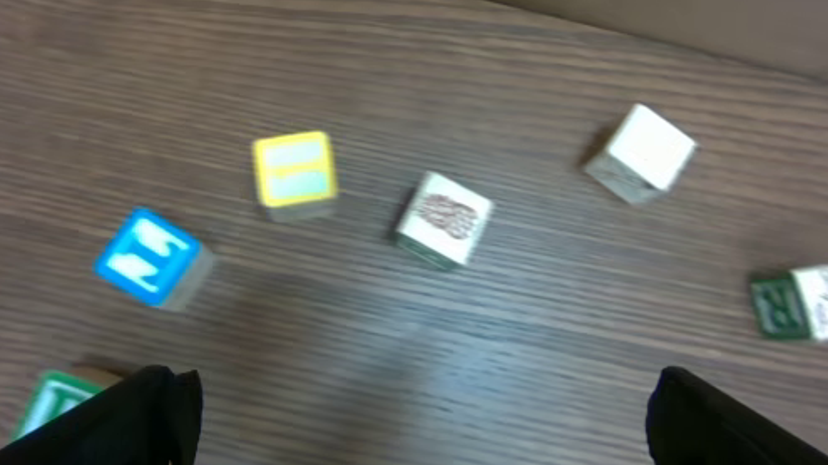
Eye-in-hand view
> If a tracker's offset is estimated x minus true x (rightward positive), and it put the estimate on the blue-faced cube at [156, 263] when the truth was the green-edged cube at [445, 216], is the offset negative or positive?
negative
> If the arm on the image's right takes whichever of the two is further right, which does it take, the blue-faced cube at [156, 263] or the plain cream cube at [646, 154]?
the plain cream cube
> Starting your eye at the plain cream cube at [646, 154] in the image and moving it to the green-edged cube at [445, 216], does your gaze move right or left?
left
